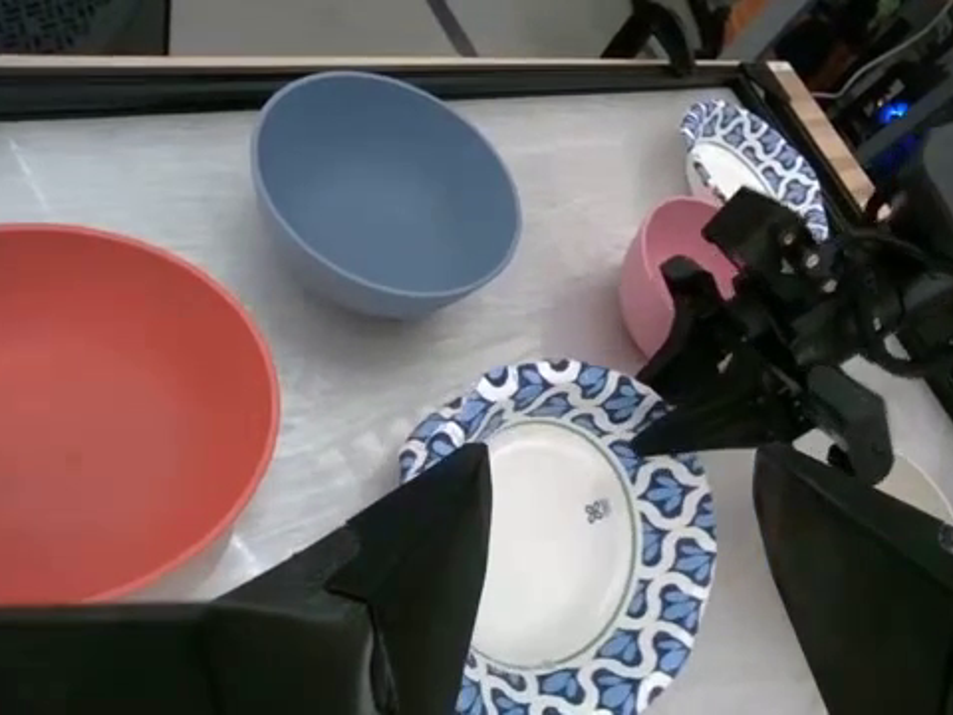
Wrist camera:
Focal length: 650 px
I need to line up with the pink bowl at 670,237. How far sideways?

Right 0.075 meters

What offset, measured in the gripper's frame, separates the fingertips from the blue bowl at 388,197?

Left 0.130 meters, up 0.013 meters, forward 0.348 meters

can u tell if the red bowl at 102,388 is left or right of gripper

Left

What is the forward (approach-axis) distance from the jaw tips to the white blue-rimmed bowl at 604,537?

0.245 meters

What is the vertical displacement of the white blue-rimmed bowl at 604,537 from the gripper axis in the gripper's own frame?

Down 0.184 meters

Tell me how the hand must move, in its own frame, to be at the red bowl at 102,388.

Left 0.233 meters, down 0.060 meters, forward 0.186 meters

